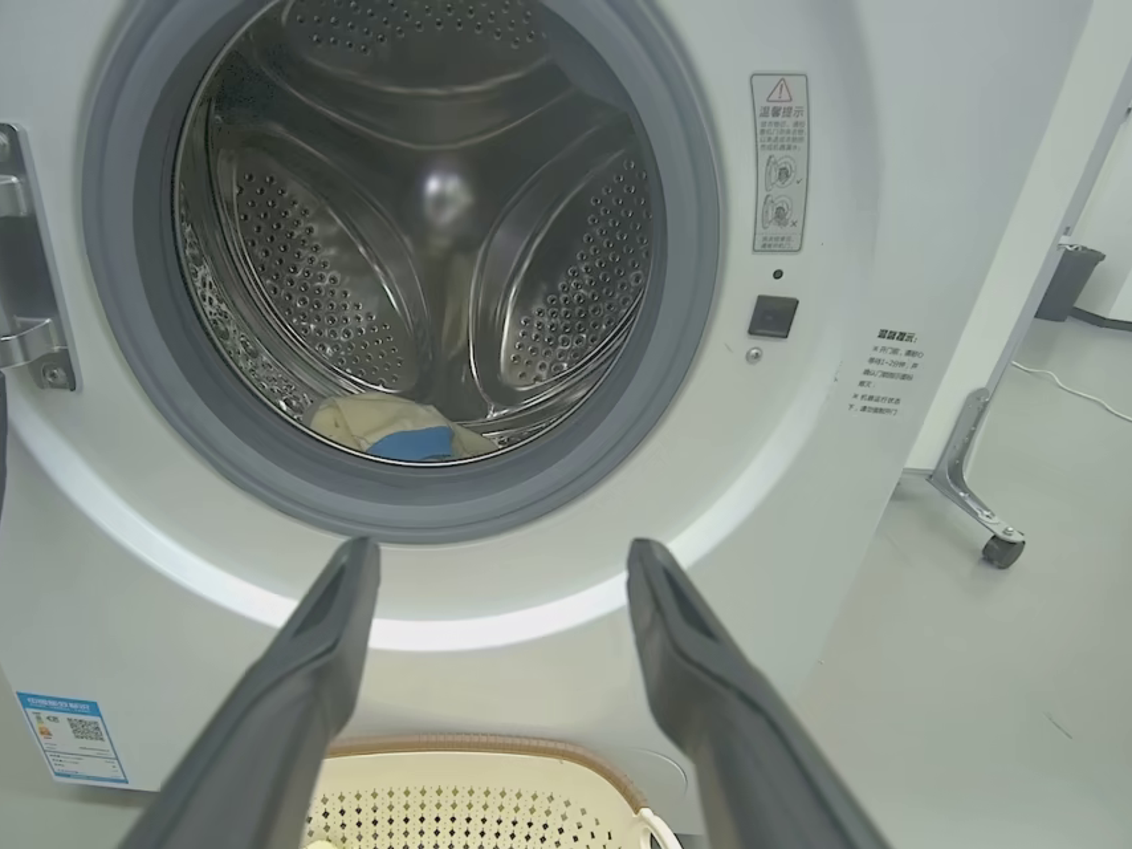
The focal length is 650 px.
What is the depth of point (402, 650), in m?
0.457
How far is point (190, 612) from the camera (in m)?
0.442
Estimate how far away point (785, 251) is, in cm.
33.7
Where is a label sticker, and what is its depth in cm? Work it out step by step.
Pixel: (780, 88)
Endpoints: (779, 74), (779, 251)
Span in pixels = 251 - 74 = 177 px
Real span ≈ 8.2 cm
Depth = focal length * real span / span in pixels = 650 * 8.2 / 177 = 30.1 cm
